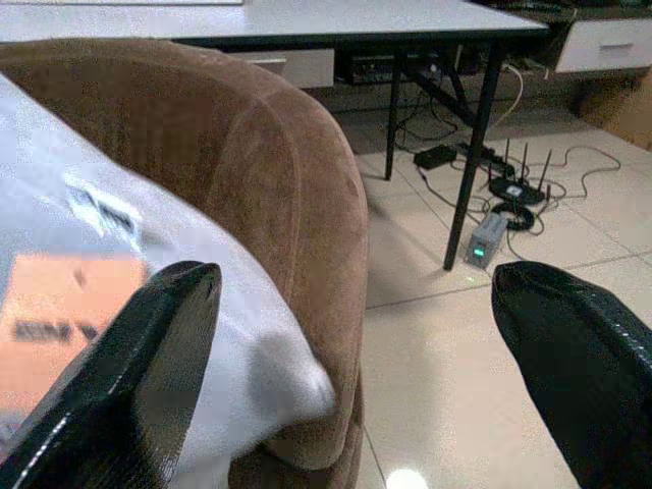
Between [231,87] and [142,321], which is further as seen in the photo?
[231,87]

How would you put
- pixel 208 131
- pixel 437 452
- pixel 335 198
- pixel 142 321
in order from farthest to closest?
pixel 437 452
pixel 208 131
pixel 335 198
pixel 142 321

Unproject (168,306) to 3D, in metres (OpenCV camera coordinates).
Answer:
(-0.028, 0.011, 0.073)

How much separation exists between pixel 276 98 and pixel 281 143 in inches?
3.44

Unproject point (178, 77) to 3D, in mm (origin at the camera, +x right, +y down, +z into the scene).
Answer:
(-204, -227, 577)

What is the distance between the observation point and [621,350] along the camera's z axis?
0.211ft

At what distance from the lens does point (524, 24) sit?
841mm

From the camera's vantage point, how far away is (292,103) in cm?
53.7

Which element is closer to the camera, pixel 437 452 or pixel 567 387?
pixel 567 387

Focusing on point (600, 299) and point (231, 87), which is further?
point (231, 87)

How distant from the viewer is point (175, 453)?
7.6 centimetres

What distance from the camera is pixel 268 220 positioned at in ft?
1.395

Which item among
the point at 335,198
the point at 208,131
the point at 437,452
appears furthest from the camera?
the point at 437,452

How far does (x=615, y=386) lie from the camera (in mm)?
66

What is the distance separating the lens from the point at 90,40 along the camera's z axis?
631 millimetres

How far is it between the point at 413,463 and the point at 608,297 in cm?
83.3

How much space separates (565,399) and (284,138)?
45.1cm

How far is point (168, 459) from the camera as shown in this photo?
72 mm

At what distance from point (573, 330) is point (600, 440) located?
1.8 cm

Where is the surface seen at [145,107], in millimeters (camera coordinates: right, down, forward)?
(-258, -191, 593)

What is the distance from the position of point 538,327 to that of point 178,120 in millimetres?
579

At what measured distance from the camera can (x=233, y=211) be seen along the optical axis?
46.8 cm

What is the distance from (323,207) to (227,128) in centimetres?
19.6
